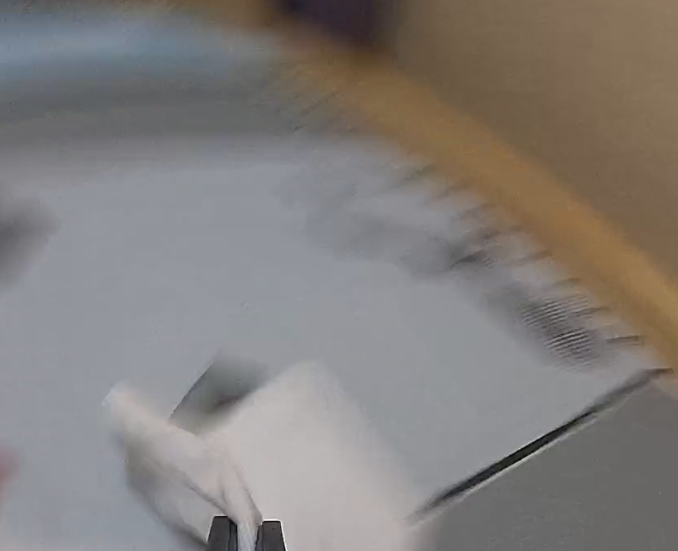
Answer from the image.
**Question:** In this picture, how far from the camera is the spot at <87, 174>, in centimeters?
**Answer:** 38.5

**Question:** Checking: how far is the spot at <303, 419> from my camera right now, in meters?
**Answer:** 0.242

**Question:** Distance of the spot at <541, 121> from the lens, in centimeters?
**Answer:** 89.8

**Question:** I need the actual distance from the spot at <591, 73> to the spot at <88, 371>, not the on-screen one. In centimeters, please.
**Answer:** 84.5

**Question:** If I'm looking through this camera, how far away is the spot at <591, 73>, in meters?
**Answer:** 0.830

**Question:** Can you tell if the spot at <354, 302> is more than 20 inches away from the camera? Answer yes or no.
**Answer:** no

